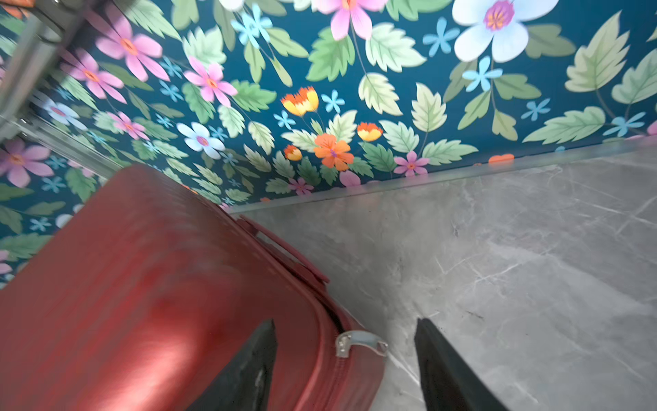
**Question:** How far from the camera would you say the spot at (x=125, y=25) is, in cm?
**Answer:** I'd say 30.7 cm.

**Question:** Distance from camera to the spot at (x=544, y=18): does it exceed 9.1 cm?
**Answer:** Yes

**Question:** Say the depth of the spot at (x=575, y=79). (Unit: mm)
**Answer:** I'd say 249 mm.

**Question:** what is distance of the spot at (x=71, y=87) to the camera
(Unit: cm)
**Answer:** I'd say 41.4 cm.

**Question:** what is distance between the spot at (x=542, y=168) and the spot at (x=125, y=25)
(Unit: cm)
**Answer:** Just about 58.2 cm.

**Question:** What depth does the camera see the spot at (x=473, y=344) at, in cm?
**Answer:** 24.3 cm.

